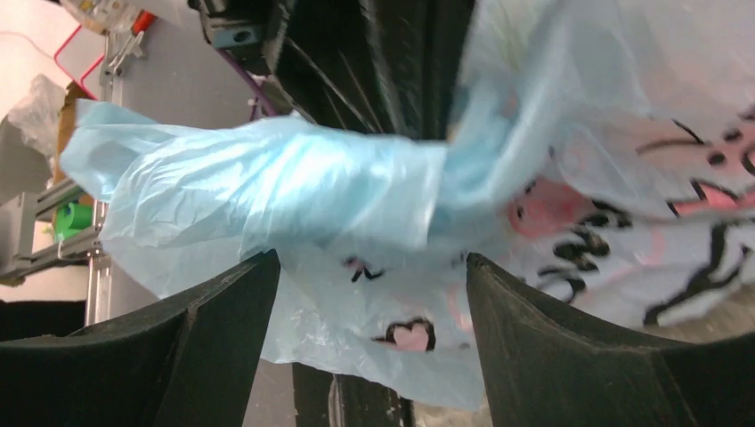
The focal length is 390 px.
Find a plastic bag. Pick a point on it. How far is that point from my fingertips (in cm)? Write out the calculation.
Where the fingertips would meet: at (369, 260), depth ≈ 14.9 cm
Plastic bag: at (32, 115), depth ≈ 102.6 cm
Forward = object depth − fingertip depth = 102.6 − 14.9 = 87.7 cm
Right of the fingertips ≈ -93.9 cm
Down from the fingertips ≈ -27.8 cm
Total distance = √(forward² + right² + down²) = √(87.7² + (-93.9)² + (-27.8)²) = 131.5 cm
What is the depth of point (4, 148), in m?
1.04
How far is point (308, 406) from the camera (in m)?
0.36
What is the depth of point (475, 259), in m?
0.14
